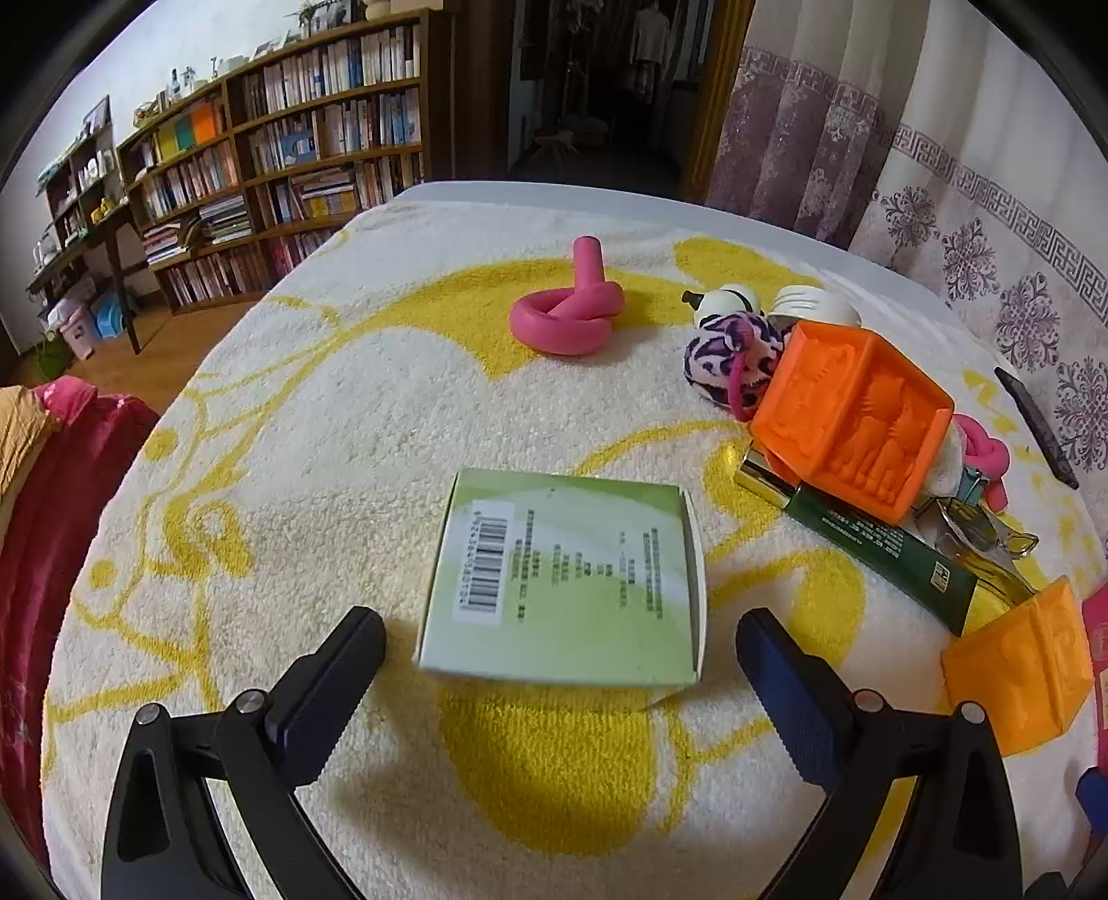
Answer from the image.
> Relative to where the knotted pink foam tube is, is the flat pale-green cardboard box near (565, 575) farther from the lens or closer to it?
closer
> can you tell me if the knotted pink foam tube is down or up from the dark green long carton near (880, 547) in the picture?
up
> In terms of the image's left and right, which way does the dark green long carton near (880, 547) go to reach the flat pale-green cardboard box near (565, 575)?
left
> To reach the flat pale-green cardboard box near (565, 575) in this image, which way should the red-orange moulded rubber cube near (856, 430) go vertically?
down
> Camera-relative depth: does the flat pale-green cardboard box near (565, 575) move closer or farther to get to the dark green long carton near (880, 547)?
farther
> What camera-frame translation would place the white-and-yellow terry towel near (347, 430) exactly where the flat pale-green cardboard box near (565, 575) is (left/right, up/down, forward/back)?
right 8.6 centimeters, down 3.9 centimeters and back 7.6 centimeters
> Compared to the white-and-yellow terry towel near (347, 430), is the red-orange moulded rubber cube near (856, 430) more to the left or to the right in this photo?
right
